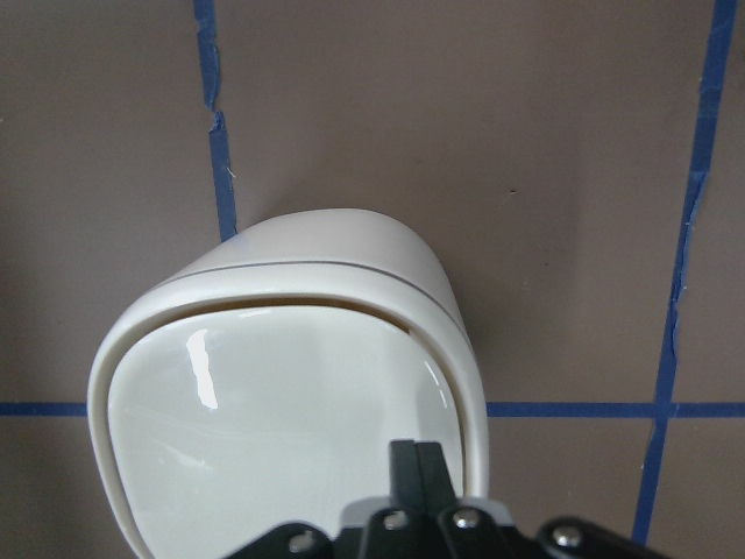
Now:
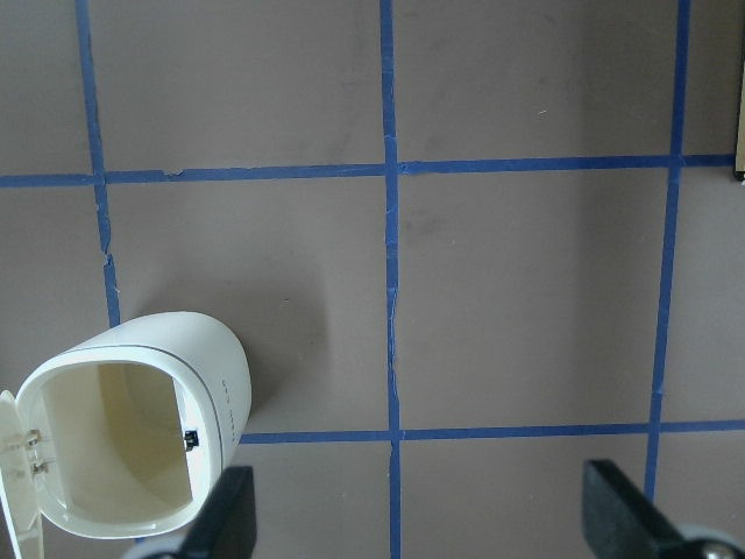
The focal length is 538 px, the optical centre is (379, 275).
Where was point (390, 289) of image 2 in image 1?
[695, 173]
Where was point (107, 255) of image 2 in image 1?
[215, 113]
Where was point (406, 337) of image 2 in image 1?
[708, 256]
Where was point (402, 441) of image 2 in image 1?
[672, 420]
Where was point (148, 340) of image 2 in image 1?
[346, 254]
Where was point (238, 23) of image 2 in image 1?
out of view
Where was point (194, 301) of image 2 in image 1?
[359, 192]
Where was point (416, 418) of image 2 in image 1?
[699, 386]
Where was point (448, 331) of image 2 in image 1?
out of view
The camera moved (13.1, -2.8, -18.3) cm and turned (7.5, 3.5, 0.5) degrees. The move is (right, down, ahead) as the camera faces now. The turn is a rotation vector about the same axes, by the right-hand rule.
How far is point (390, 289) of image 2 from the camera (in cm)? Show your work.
In image 1: (695, 173)
Lens distortion: small
With the camera's turn undone = (695, 173) rotated by (-7.5, -3.5, -0.5) degrees = (647, 244)
Shift in x = 647 − 390 = 257 px
Pixels from centre = 647 − 379 = 268 px
Depth = (focal length × move right − pixels from centre × move ahead) / shift = (538 × 13.1 − 268 × (-18.3)) / 257 = (7047.8 − (-4904.4)) / 257 = 11952.2 / 257 = 46.5 cm
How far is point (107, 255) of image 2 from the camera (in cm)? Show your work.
In image 1: (215, 113)
Lens distortion: small
With the camera's turn undone = (215, 113) rotated by (-7.5, -3.5, -0.5) degrees = (183, 186)
Shift in x = 183 − 107 = 76 px
Pixels from centre = 183 − 379 = -196 px
Depth = (focal length × move right − pixels from centre × move ahead) / shift = (538 × 13.1 − (-196) × (-18.3)) / 76 = (7047.8 − 3586.8) / 76 = 3461 / 76 = 45.5 cm
